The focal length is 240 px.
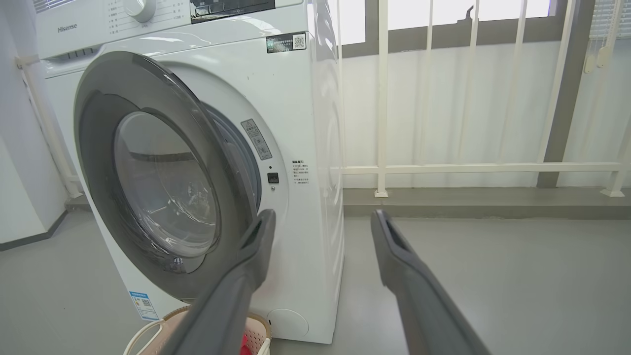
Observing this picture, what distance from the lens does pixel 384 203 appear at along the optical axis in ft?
4.137

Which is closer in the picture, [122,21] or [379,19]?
[122,21]

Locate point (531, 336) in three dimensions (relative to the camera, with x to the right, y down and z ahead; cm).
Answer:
(54.0, 39.6, 56.3)

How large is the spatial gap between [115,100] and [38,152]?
1.509 metres

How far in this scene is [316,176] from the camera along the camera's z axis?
444 mm

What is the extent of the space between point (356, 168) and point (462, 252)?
0.597 metres

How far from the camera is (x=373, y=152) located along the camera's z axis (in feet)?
4.226

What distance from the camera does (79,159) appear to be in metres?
0.493

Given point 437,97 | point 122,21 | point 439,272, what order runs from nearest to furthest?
1. point 122,21
2. point 439,272
3. point 437,97

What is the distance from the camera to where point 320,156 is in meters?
0.455

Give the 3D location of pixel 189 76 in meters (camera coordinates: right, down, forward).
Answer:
(-0.208, -0.167, 0.406)

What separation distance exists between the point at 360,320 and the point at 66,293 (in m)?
1.059

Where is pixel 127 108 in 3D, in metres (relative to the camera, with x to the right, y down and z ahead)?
(-0.330, -0.121, 0.425)

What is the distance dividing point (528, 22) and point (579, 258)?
3.180ft

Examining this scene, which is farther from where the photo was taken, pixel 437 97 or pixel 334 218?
pixel 437 97

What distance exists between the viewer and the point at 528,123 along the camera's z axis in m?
1.122

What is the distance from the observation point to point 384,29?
1061mm

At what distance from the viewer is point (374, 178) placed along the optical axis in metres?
1.362

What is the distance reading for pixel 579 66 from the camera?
3.247 ft

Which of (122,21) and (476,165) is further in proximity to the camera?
(476,165)

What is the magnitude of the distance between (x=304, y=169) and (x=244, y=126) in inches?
5.35

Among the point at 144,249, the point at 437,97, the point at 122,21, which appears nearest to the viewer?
the point at 122,21

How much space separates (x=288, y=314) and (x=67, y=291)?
0.921 m
